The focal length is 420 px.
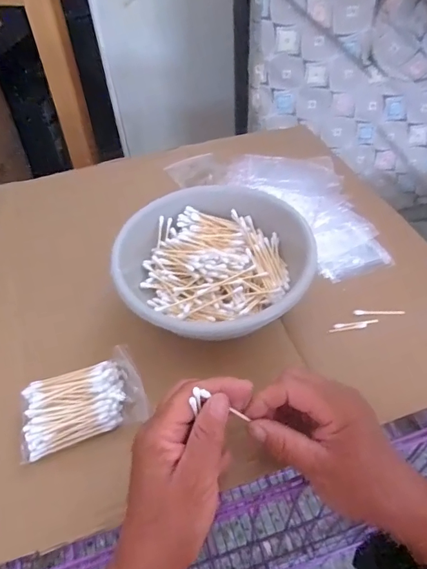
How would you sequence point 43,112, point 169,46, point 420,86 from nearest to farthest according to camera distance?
point 420,86 → point 169,46 → point 43,112

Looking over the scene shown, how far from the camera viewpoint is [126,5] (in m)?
0.93

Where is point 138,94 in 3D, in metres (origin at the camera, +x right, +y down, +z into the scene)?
(-0.188, -0.476, 1.061)

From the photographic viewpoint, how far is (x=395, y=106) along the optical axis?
752 mm

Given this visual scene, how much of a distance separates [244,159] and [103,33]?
64.6cm

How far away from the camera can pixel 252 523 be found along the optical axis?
2.638 feet

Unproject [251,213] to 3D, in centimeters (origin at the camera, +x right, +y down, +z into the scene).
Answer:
(4.3, -7.8, 47.0)

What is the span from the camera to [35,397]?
0.36 metres

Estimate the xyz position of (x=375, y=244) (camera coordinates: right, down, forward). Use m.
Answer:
(0.184, -0.046, 0.484)

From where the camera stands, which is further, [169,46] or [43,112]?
[43,112]

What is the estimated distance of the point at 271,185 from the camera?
54.8cm

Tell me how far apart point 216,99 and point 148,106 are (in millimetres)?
177

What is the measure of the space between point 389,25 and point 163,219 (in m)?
0.53

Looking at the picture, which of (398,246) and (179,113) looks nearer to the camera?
(398,246)

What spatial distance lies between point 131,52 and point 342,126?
0.55 metres

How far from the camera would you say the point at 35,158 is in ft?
4.25

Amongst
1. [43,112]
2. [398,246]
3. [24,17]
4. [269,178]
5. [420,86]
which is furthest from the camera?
[43,112]

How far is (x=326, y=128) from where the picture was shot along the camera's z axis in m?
0.79

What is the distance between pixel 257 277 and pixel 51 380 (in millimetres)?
218

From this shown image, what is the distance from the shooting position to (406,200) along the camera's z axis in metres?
0.89

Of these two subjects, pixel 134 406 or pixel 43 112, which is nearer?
pixel 134 406

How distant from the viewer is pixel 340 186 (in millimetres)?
549

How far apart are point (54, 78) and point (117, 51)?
274 mm
